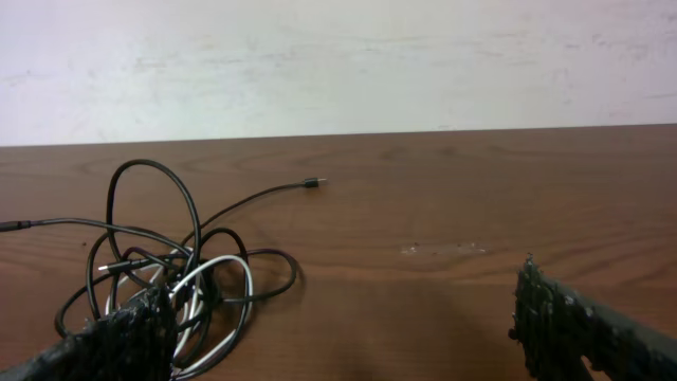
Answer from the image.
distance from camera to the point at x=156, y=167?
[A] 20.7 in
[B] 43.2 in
A
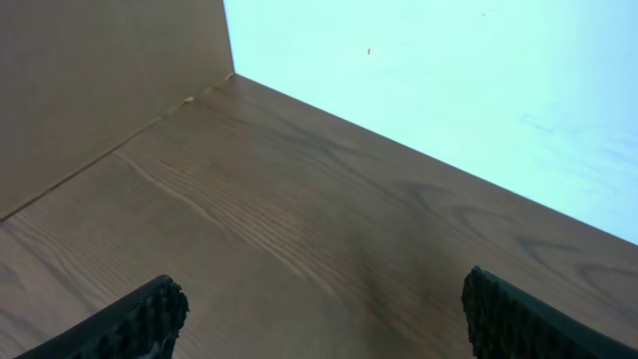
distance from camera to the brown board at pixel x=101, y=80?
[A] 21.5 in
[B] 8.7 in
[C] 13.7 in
A
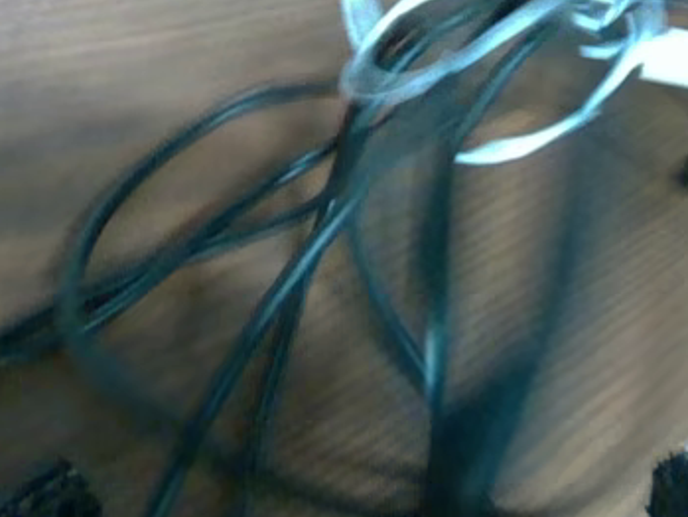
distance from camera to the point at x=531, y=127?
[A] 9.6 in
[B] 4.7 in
A
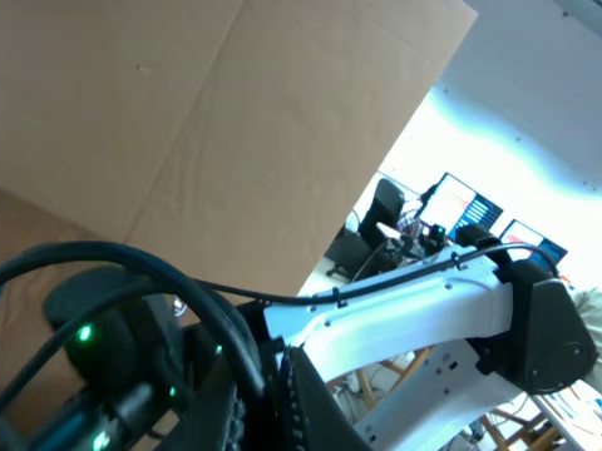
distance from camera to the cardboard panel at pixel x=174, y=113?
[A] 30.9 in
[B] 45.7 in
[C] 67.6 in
A
